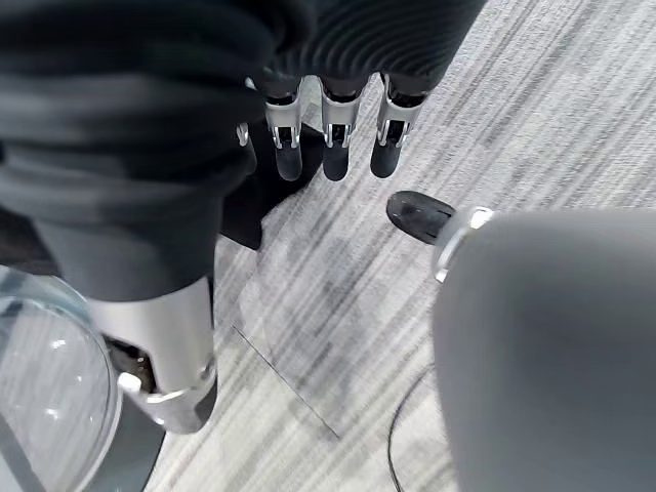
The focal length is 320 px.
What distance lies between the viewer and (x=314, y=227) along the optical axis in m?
0.603

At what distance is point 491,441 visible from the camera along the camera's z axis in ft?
0.422

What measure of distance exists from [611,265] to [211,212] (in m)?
0.111

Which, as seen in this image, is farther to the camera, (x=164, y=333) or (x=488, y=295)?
(x=488, y=295)

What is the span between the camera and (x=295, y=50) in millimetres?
67

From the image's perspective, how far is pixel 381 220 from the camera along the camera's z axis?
0.549 meters

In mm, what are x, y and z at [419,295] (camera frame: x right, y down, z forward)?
(172, 56, 522)

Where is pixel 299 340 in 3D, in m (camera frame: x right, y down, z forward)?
(-0.025, 0.151, 0.612)

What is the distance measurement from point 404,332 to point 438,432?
0.519ft

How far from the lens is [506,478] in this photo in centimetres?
12.0

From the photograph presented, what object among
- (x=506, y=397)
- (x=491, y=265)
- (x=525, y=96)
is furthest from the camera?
(x=525, y=96)

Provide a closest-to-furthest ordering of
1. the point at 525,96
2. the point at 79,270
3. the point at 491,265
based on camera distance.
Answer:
the point at 79,270 → the point at 491,265 → the point at 525,96

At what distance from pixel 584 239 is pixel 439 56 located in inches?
2.95

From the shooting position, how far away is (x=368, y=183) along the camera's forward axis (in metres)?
0.560

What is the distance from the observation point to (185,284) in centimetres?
6.8

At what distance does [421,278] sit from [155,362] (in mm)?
495

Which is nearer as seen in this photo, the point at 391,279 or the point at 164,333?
the point at 164,333

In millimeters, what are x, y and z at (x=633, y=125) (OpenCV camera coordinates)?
(414, -175, 414)

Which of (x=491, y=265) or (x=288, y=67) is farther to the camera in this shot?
(x=491, y=265)

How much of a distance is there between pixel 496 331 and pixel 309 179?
1.775 feet

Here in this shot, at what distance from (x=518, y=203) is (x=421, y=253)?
0.148m

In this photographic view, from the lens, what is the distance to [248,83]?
63mm

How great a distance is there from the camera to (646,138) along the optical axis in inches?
16.09
